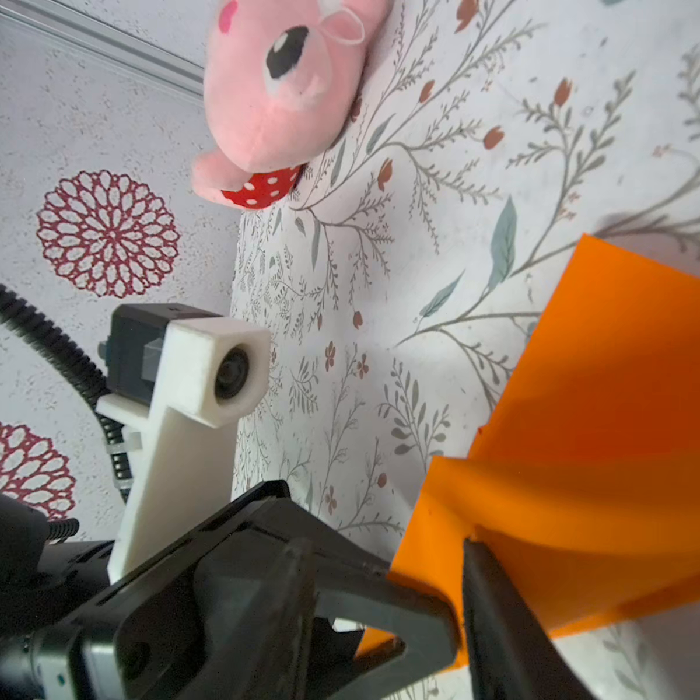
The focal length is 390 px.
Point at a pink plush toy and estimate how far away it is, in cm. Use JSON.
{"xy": [283, 64], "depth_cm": 19.3}
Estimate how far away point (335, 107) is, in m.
0.23
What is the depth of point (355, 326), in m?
0.22
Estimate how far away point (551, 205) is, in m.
0.12
